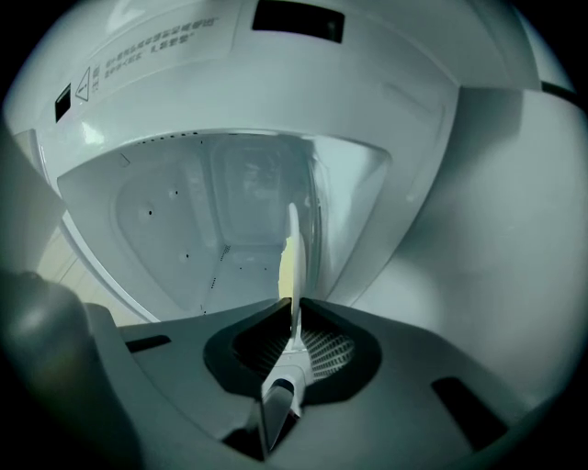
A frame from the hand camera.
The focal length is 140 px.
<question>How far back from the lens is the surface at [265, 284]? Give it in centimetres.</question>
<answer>31.1 cm</answer>
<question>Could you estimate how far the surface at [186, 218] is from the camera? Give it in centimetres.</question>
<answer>21.1 cm</answer>
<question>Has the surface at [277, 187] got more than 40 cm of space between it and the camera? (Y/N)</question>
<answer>N</answer>
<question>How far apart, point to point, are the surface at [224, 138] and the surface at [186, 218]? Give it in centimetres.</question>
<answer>16.5 cm</answer>
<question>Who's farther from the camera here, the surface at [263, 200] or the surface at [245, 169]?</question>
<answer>the surface at [263, 200]</answer>
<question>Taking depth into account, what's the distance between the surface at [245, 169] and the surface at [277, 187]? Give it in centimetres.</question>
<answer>7.7 cm</answer>
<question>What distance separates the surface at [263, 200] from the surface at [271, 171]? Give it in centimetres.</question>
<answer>7.2 cm</answer>
